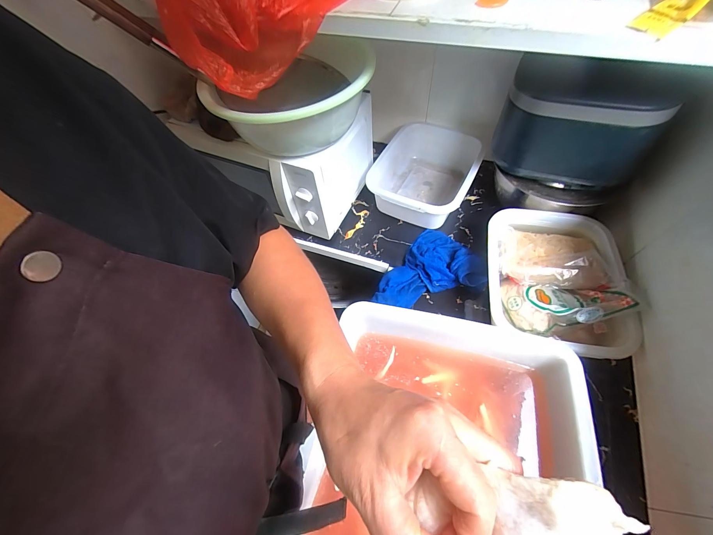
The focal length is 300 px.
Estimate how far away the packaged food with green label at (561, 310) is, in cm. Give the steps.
Opposite edges: (500, 292), (639, 305)
Actual size ~ 25.4 cm
Size in pixels = sqrt((639 - 500)**2 + (305 - 292)**2) = 140 px
Distance = focal length * actual size / size in pixels = 300 * 25.4 / 140 = 54.4 cm
